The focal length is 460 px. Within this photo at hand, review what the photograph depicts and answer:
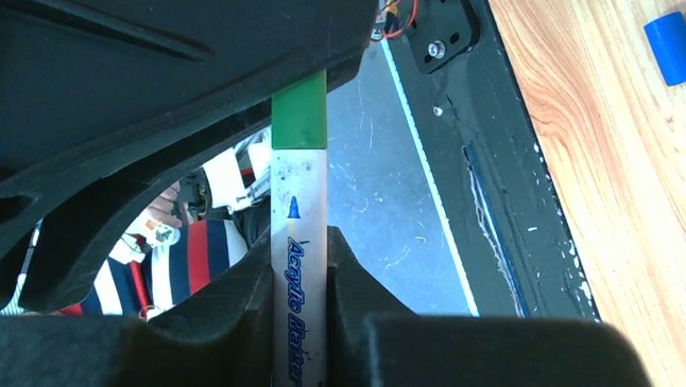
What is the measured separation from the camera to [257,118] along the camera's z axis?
124 millimetres

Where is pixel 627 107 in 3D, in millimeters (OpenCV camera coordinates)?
(151, -46, 245)

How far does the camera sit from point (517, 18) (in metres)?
0.289

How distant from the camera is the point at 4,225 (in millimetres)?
86

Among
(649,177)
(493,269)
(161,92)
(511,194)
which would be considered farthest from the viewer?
(493,269)

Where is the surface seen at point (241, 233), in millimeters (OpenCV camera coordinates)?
(-243, 95, 1086)

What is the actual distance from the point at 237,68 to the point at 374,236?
1.520 feet

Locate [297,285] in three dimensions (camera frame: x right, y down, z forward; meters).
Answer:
(-0.009, 0.019, 0.096)

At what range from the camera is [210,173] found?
996 mm

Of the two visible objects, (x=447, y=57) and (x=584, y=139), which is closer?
(x=584, y=139)

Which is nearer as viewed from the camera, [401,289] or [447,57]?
[447,57]

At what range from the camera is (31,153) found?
84 mm

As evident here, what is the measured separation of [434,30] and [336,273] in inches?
11.72

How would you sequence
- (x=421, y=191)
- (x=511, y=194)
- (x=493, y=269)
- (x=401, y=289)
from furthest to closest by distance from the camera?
(x=401, y=289)
(x=421, y=191)
(x=493, y=269)
(x=511, y=194)

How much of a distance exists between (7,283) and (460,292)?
0.366 m

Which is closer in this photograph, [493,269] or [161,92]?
[161,92]

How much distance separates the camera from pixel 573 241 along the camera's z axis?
11.80 inches

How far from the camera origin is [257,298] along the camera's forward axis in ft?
0.273

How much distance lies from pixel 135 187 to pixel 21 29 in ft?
0.177

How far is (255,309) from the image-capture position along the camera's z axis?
3.02 inches

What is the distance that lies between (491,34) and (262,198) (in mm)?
726

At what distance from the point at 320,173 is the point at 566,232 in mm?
254

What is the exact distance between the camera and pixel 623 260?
0.273 meters
